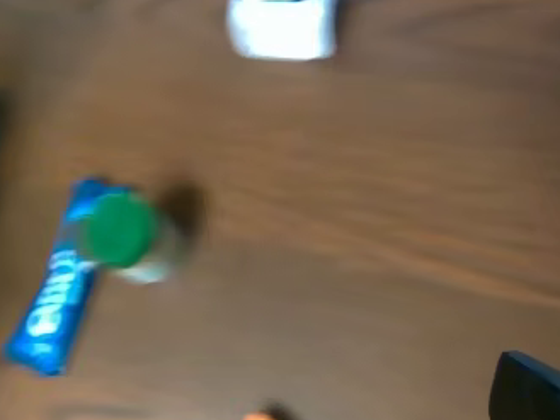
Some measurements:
Query: Please determine how far apart the spot at (x=281, y=283) and the spot at (x=438, y=364) are. I need it in millimeters. No need to be exact.
Result: 144
Query: Is the camera more than 290 millimeters away from the spot at (x=159, y=283)?
Result: Yes
Query: How far into the scene is the spot at (x=438, y=364), counting from the camera? I need it in millimeters. No need to be exact.
Result: 460
Query: Roughly how far is the spot at (x=302, y=104) from the spot at (x=395, y=395) in the actual scene? I need it in millimeters. No need to be exact.
Result: 287
Query: what is distance of the spot at (x=482, y=344) to the camera
I need it in millimeters. No need to be exact.
Result: 458
Query: What's the depth of the spot at (x=281, y=283) in this frame? I need it in millimeters. No need to be exact.
Result: 509
